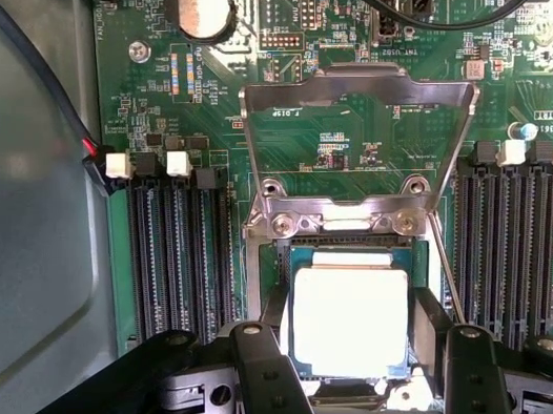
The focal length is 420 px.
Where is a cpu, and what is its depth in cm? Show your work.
Position in the image: (350, 321)
Edges: (349, 252), (349, 377)
Size in pixels = 377 - 252 = 125 px
Real size ≈ 4.2 cm
Distance from the camera = focal length * real size / size in pixels = 420 * 4.2 / 125 = 14.1 cm
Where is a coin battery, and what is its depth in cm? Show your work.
Position in the image: (201, 12)
Edges: (177, 12), (236, 12)
Size in pixels = 236 - 177 = 59 px
Real size ≈ 2.1 cm
Distance from the camera = focal length * real size / size in pixels = 420 * 2.1 / 59 = 14.9 cm
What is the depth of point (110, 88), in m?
0.152
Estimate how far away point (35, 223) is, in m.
0.121
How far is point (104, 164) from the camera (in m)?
0.142
